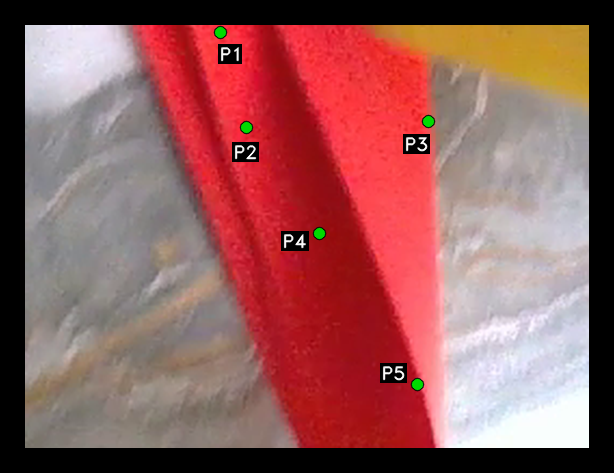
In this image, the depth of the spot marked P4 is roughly 9.8 centimeters.
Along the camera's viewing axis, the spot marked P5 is 10.5 centimeters out.
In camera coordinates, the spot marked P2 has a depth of 9.1 centimeters.
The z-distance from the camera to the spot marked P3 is 10.6 centimeters.
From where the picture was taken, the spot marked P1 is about 8.9 centimeters away.
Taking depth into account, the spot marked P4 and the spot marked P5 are 2.4 centimeters apart.
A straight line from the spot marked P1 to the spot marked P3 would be 3.1 centimeters long.
